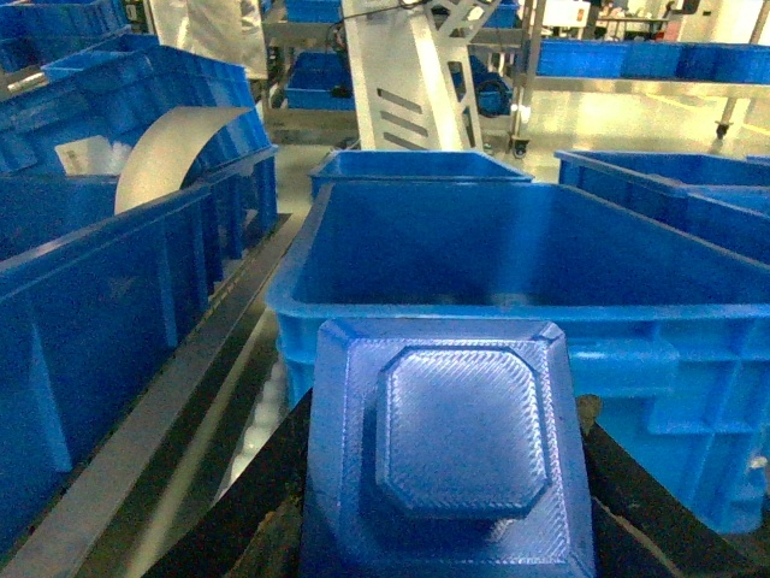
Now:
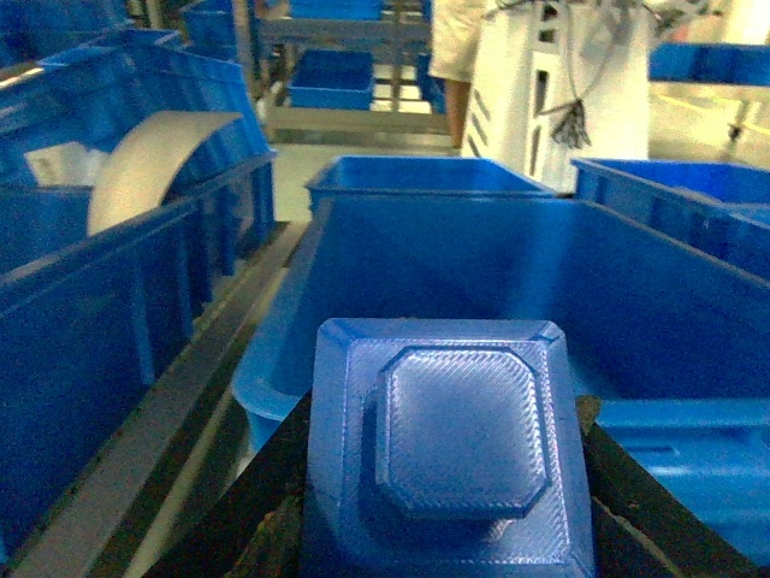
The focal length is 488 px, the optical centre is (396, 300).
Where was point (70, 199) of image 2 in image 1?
[96, 186]
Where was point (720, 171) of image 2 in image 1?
[692, 160]
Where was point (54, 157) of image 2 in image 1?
[81, 149]
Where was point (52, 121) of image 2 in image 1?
[78, 116]
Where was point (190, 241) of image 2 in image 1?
[204, 224]
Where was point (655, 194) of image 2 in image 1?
[627, 179]
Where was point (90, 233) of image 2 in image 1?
[116, 216]
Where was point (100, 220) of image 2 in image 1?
[127, 204]
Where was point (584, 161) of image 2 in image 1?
[565, 153]
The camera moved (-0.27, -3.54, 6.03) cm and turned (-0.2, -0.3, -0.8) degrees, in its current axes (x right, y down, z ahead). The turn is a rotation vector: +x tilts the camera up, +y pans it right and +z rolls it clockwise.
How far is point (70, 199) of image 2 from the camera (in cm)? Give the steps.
Match in image 1: (96, 186)
Lens distortion: small
Without the rotation = (96, 186) rotated by (0.2, 0.3, 0.8) degrees = (101, 180)
Shift in x = 101 - 70 = 31 px
Pixels from centre = 101 - 396 = -295 px
Depth = (focal length * move right - pixels from centre * move ahead) / shift = (488 * (-0.27) - (-295) * 6.03) / 31 = (-131.76 - (-1778.85)) / 31 = 1647.09 / 31 = 53.1 cm
